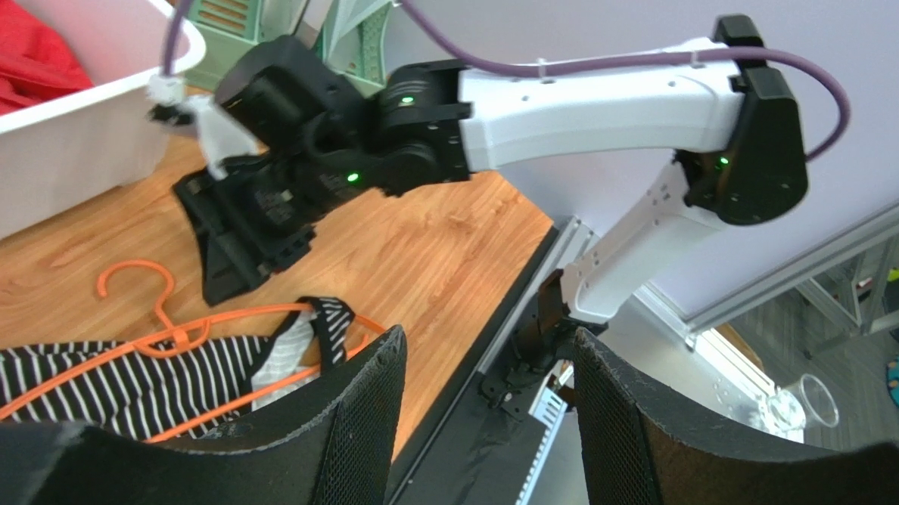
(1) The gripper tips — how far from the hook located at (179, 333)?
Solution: 41.2 cm.
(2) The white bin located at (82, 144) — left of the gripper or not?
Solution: Yes.
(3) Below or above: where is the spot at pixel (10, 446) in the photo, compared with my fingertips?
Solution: Below.
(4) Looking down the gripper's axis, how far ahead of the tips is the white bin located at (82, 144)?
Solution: 24.9 cm.
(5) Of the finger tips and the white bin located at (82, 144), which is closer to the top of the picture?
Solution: The white bin located at (82, 144).
